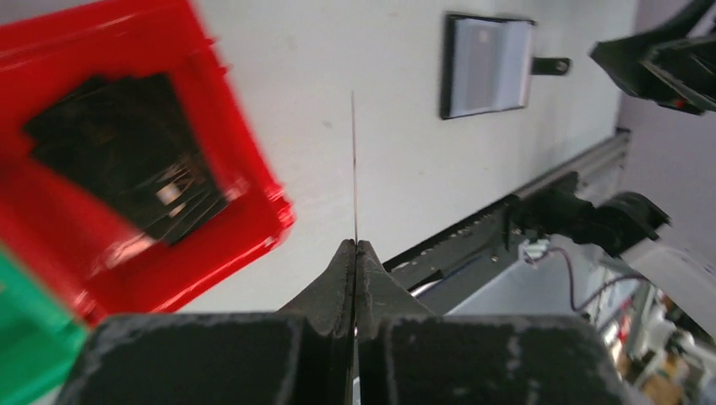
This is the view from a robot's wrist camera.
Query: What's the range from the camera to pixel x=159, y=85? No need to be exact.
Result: 0.23 m
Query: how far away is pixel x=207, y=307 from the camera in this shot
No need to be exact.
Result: 0.30 m
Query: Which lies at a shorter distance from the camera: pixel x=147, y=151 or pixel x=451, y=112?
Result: pixel x=147, y=151
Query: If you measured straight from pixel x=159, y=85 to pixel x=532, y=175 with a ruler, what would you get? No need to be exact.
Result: 0.50 m
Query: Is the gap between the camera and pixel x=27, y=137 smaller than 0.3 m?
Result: yes
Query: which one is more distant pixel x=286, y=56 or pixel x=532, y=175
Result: pixel x=532, y=175
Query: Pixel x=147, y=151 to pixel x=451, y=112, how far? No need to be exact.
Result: 0.29 m
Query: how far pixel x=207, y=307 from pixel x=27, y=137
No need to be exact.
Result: 0.17 m
